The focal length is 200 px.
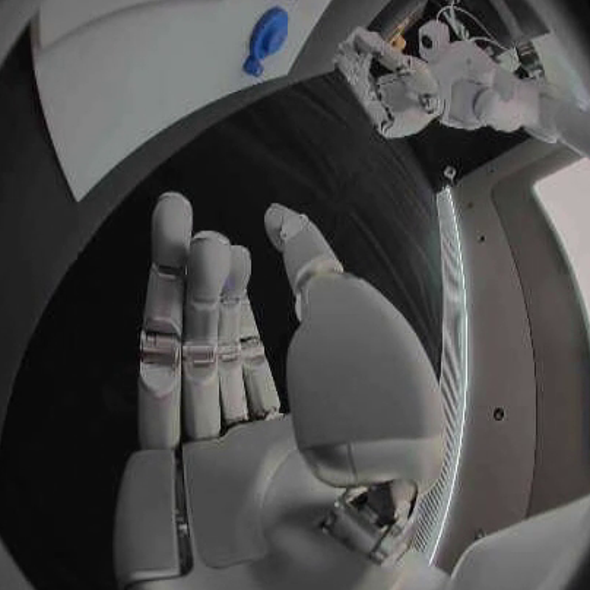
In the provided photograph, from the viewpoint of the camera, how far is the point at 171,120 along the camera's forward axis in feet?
0.519

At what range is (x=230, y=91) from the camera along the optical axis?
211 millimetres

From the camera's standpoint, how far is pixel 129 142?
0.122m

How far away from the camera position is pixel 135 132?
0.121m

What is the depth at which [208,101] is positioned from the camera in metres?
0.189
